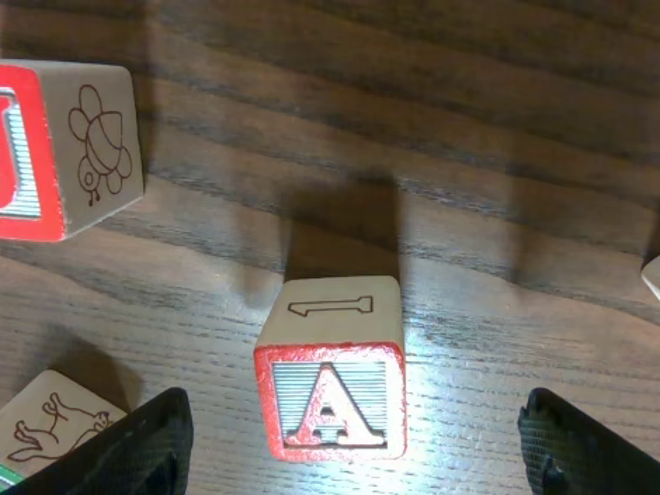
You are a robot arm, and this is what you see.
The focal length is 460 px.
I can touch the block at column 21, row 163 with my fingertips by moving 55 mm left, 52 mm up and 4 mm forward.
